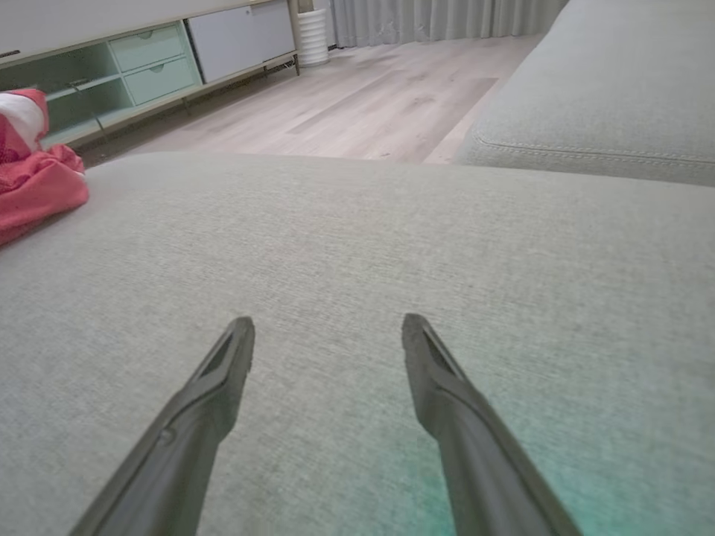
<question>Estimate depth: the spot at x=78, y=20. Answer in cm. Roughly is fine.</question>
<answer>approx. 176 cm</answer>
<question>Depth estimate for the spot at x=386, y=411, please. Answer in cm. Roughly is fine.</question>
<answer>approx. 12 cm</answer>
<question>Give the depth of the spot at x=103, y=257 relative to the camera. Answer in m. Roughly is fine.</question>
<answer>approx. 0.22 m</answer>
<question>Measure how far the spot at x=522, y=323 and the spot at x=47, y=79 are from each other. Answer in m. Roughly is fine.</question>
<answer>approx. 2.22 m</answer>
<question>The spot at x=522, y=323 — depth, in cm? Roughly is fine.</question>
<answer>approx. 14 cm</answer>
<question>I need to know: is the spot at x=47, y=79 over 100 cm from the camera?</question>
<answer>yes</answer>
